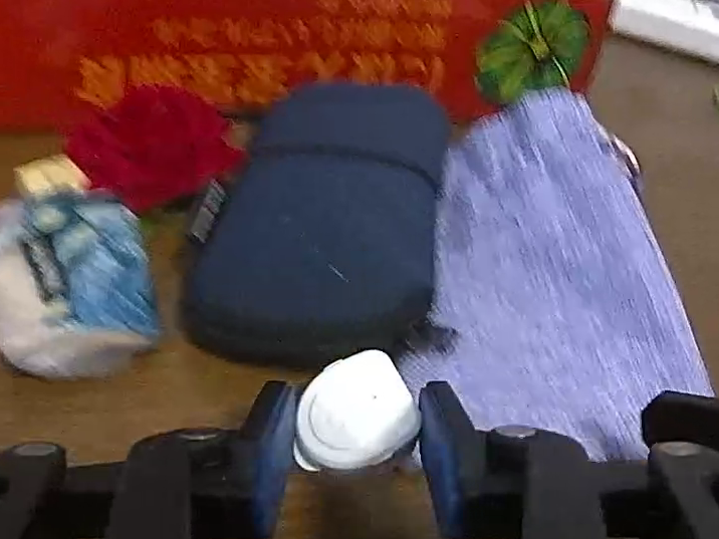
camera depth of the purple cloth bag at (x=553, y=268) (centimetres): 24.0
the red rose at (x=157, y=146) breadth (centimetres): 5.2
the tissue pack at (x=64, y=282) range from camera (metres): 0.198
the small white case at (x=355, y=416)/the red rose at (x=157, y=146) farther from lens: red rose
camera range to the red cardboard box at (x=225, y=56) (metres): 0.291
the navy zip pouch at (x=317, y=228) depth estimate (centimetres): 21.5
